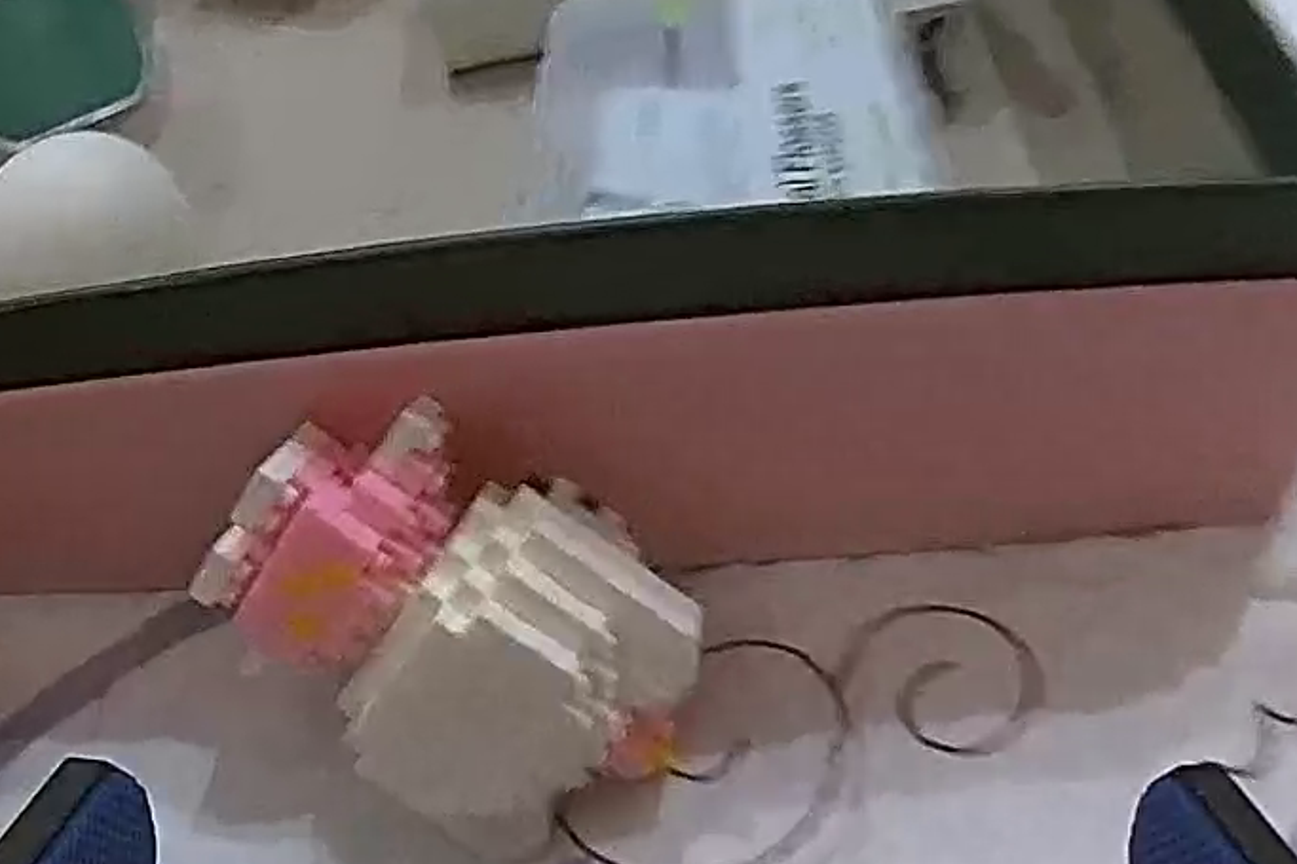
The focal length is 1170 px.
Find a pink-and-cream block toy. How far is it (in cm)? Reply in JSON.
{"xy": [515, 654], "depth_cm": 11.9}
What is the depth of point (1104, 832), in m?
0.126
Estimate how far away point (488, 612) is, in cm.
12.0
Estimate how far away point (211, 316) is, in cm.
12.6
